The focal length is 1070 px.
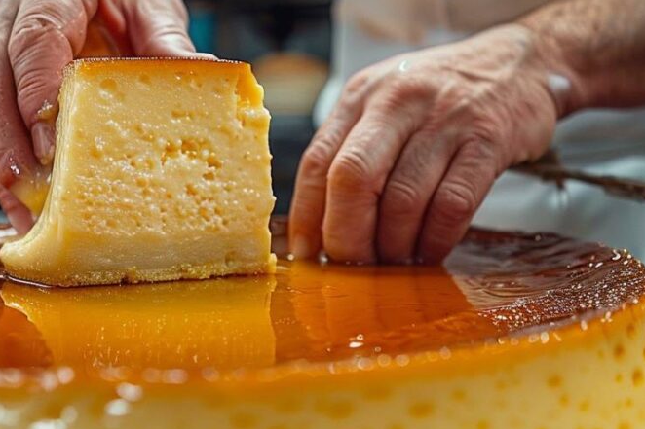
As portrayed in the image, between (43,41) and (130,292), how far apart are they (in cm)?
31

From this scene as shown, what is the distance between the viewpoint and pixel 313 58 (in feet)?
13.8

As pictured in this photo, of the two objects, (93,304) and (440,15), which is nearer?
(93,304)

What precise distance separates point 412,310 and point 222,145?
0.25 m

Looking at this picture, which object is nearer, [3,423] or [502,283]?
[3,423]

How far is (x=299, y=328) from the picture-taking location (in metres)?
0.74

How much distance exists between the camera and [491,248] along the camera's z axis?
3.64 ft

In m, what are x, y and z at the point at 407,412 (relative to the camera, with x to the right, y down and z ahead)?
(0.05, 0.11, 0.61)

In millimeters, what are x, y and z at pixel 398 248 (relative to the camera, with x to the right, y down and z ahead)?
(74, 33, 1043)

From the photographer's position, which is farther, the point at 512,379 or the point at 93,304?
the point at 93,304

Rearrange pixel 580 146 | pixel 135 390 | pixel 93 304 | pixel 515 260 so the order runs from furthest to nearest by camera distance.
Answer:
pixel 580 146, pixel 515 260, pixel 93 304, pixel 135 390

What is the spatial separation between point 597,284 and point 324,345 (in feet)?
0.87

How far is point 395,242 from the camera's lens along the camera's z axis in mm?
1042

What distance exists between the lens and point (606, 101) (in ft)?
4.47

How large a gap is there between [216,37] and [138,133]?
3792 mm

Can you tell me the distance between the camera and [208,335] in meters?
0.73

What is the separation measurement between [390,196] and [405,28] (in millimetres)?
760

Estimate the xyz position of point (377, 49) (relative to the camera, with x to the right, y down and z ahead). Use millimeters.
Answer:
(92, -275, 1781)

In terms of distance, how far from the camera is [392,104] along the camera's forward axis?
1.05 meters

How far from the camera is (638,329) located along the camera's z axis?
2.45ft

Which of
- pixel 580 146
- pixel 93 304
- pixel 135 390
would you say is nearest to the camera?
pixel 135 390

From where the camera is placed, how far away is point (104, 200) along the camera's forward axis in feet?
2.97

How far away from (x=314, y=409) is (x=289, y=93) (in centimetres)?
331
